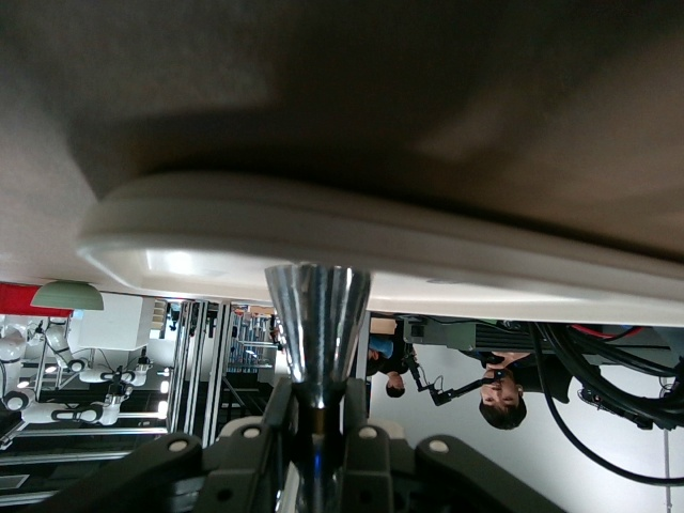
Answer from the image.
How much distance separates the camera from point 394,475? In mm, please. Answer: Approx. 108 mm.
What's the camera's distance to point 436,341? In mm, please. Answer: Approx. 515 mm.
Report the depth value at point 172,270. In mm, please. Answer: Approx. 241 mm.
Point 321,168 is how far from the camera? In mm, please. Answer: Approx. 66 mm.
